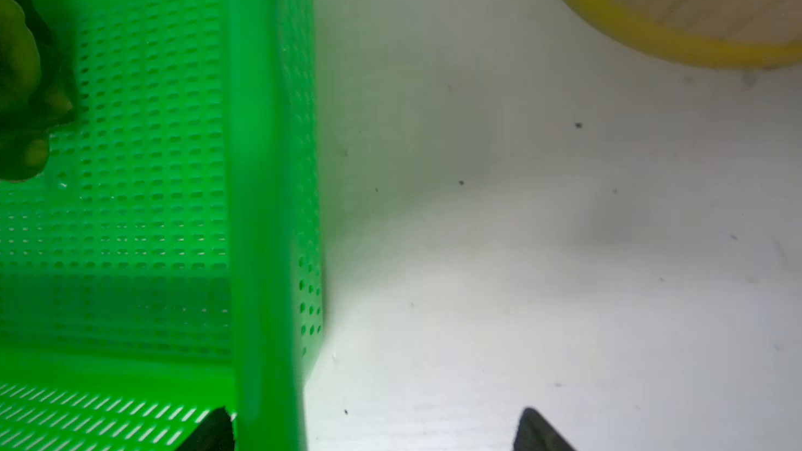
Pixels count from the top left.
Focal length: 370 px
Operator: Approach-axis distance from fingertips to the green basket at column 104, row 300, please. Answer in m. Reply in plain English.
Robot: The approach-axis offset between the TCP and the green basket at column 104, row 300 is 0.091m.
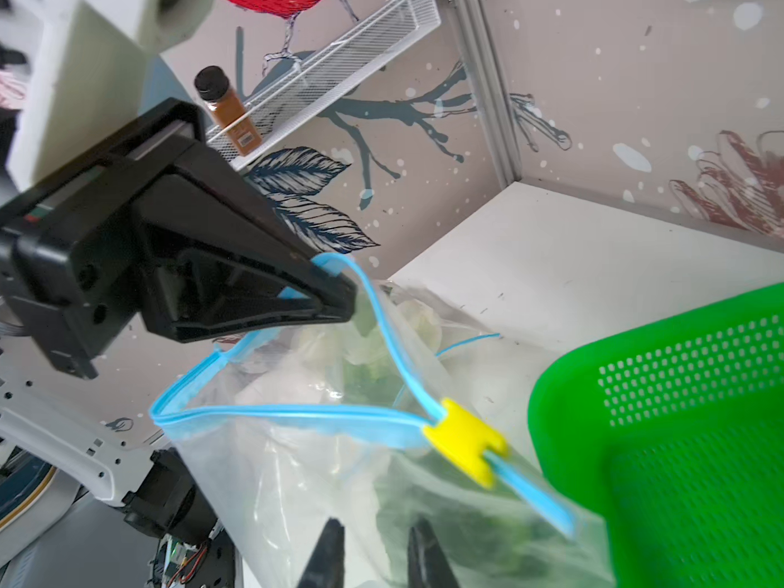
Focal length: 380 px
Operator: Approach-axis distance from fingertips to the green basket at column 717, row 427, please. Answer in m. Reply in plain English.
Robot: The approach-axis offset between the TCP and the green basket at column 717, row 427 is 0.196m.
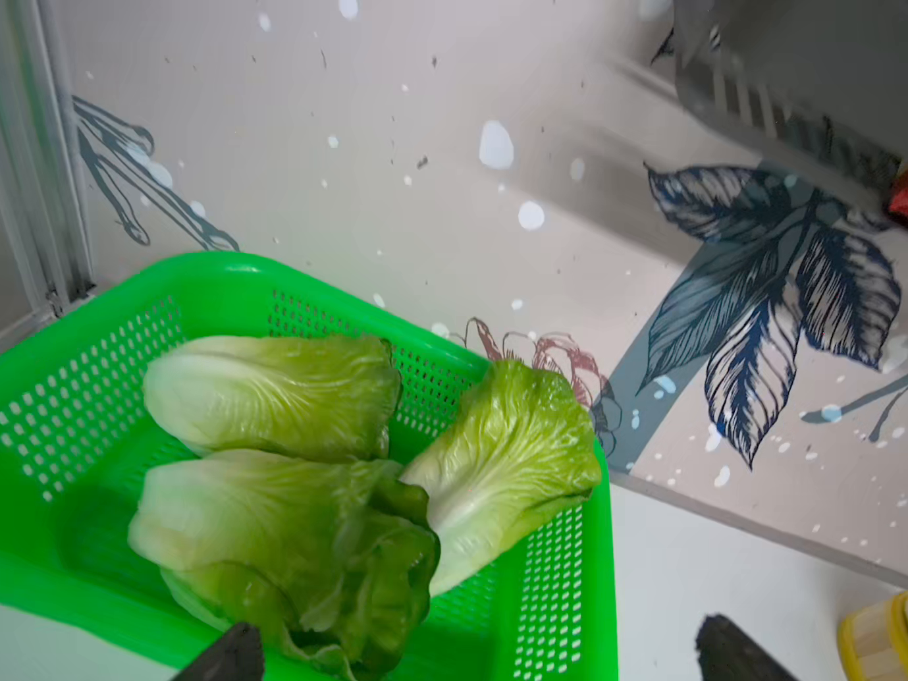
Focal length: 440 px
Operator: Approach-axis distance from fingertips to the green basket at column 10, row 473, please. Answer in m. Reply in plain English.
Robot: The approach-axis offset between the TCP and the green basket at column 10, row 473 is 0.139m.
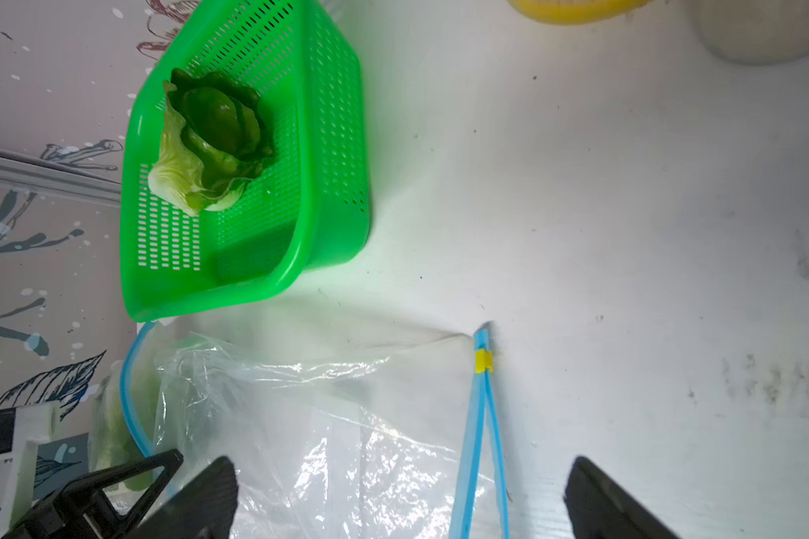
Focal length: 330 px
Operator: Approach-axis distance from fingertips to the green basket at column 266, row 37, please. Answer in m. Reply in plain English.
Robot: The approach-axis offset between the TCP and the green basket at column 266, row 37 is 0.327m.
